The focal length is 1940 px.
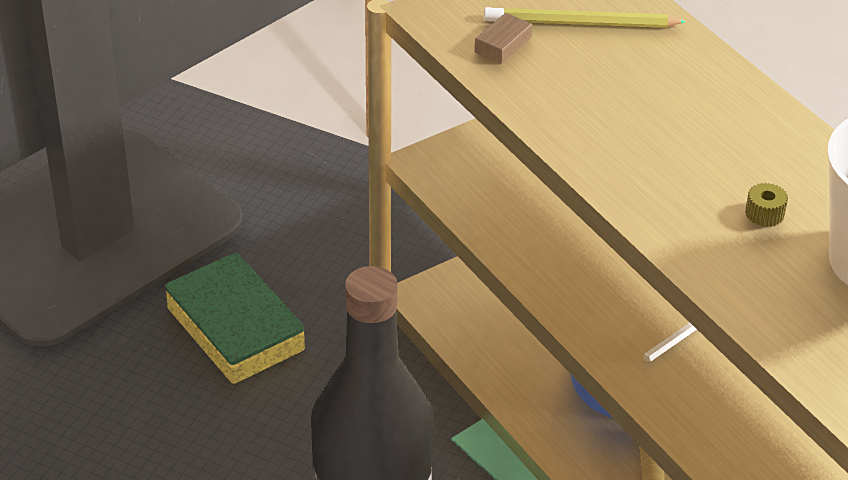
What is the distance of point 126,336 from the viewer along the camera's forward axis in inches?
59.28

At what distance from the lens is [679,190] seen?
1.199 meters

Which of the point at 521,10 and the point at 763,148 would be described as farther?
the point at 521,10

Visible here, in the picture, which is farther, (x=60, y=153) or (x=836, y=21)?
(x=836, y=21)

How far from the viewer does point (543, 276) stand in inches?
52.69

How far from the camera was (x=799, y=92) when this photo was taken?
319.8cm

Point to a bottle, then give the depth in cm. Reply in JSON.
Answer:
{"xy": [372, 396], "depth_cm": 115.6}

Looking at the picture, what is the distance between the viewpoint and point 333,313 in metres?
1.527

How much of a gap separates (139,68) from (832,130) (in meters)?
0.565

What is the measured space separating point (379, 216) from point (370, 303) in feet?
1.152

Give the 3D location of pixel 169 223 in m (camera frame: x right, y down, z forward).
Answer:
(-0.208, -0.013, 1.586)

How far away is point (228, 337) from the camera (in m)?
1.469

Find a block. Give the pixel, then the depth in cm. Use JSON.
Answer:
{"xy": [503, 38], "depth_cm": 129.0}

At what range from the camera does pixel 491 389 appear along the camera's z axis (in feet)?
4.744

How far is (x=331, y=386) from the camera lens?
117.6 cm

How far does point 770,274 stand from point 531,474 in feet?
1.071

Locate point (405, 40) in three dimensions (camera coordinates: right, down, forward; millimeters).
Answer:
(-13, -136, 1321)

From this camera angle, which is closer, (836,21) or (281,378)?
(281,378)

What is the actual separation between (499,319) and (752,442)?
0.316 meters
